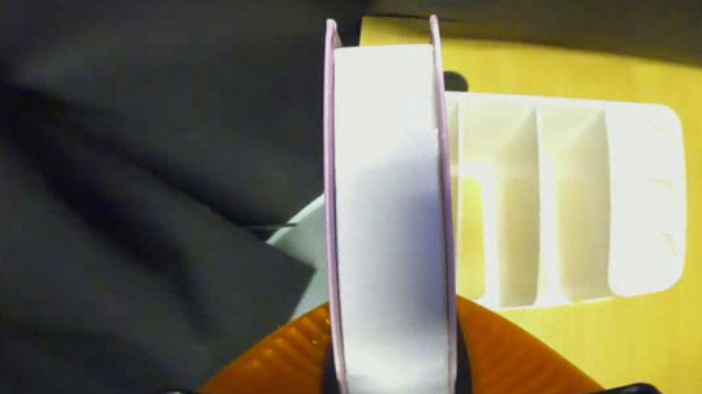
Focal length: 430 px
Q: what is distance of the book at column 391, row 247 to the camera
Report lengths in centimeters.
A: It's 11.6 centimeters away.
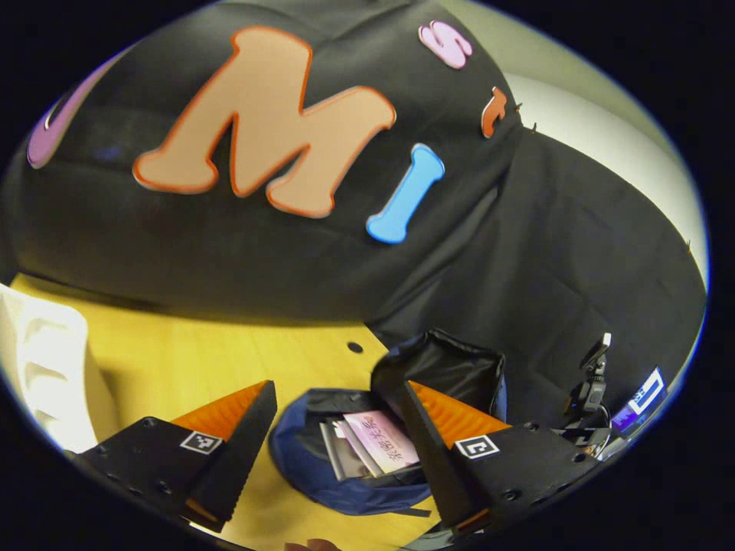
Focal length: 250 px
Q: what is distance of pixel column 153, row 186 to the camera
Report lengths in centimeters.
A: It's 16.2 centimeters away.
